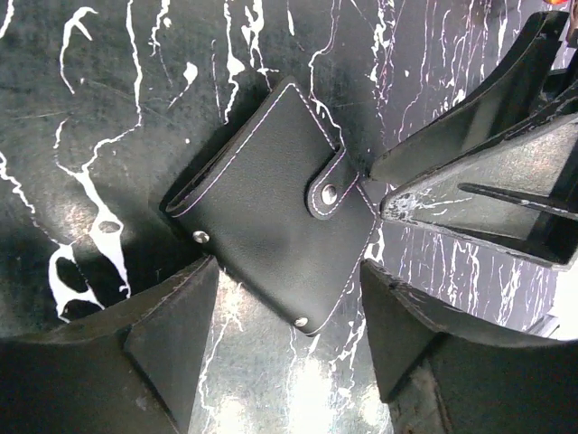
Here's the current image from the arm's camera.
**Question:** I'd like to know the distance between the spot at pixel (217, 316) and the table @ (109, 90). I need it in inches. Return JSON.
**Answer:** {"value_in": 3.9}

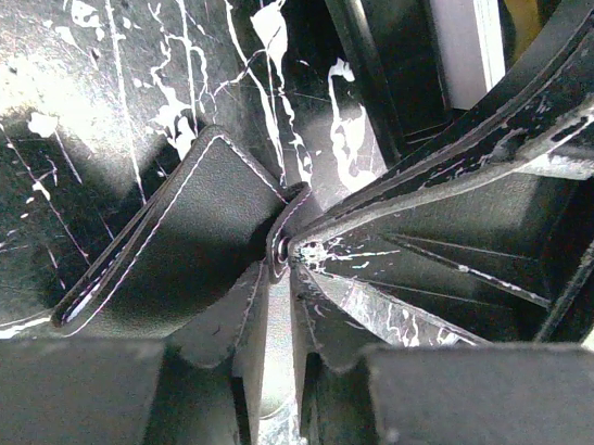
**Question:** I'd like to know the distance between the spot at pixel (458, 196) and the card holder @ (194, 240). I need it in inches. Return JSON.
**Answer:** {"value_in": 3.0}

